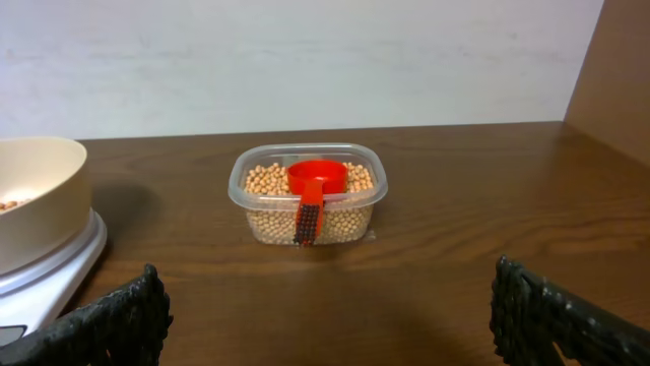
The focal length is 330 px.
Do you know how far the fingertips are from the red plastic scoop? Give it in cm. roughly 27.8 cm
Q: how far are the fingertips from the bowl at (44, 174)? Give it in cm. Something like 39.2 cm.
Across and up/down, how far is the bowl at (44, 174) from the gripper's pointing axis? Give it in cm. You'd move 29.8 cm to the left and 6.7 cm down.
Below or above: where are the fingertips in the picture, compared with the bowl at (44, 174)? In the picture, the fingertips are below the bowl at (44, 174).
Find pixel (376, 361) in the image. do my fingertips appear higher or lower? The fingertips are higher in the image.
